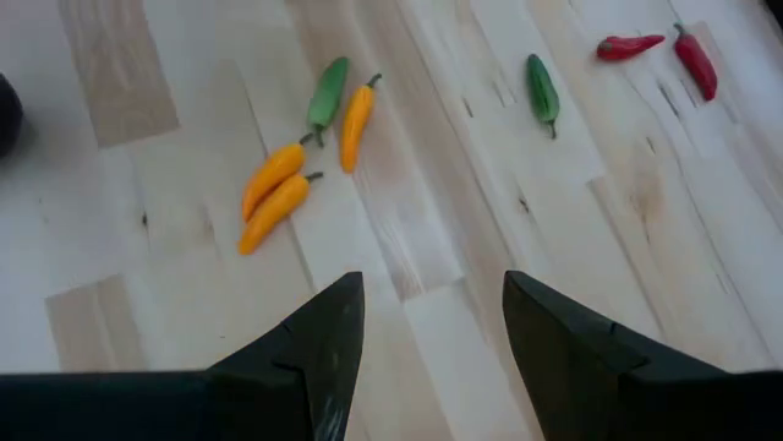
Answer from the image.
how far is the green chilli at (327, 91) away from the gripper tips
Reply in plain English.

0.180 m, roughly.

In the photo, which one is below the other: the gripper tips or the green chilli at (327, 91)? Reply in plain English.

The gripper tips appear below the green chilli at (327, 91) in the photo.

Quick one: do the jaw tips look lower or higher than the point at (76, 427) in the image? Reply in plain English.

The jaw tips are higher in the image.

